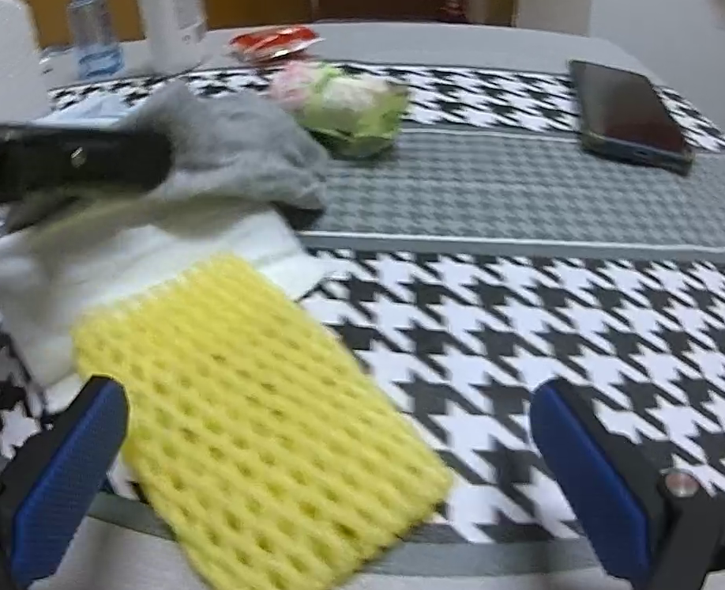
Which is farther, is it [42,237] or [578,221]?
[578,221]

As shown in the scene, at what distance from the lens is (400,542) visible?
115 millimetres

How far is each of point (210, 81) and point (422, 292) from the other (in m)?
0.294

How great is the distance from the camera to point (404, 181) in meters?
0.237

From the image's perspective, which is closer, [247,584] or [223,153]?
[247,584]

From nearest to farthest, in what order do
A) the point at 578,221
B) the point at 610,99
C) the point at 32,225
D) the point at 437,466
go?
1. the point at 437,466
2. the point at 32,225
3. the point at 578,221
4. the point at 610,99

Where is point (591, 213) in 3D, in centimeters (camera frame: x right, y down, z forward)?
(11.2, -3.7, 21.5)

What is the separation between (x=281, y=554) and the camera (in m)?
0.101

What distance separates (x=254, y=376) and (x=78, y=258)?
0.078 metres

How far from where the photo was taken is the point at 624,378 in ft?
0.485

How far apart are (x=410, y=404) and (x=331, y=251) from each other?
79 millimetres

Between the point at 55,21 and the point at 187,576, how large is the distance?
181.9 centimetres

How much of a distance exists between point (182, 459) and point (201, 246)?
0.276 ft

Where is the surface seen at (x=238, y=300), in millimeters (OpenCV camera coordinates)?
(-40, 2, 154)

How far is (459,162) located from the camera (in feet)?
0.821

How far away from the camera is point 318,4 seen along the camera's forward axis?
3.367 meters

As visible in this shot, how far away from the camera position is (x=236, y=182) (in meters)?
0.177

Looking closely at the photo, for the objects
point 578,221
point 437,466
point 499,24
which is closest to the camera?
point 437,466

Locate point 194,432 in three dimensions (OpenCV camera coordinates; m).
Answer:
(-0.044, 0.038, 0.122)

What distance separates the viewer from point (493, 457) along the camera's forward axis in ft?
0.433

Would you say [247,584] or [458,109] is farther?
[458,109]

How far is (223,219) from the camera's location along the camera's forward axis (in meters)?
0.179

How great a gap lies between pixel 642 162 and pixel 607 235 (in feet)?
0.289
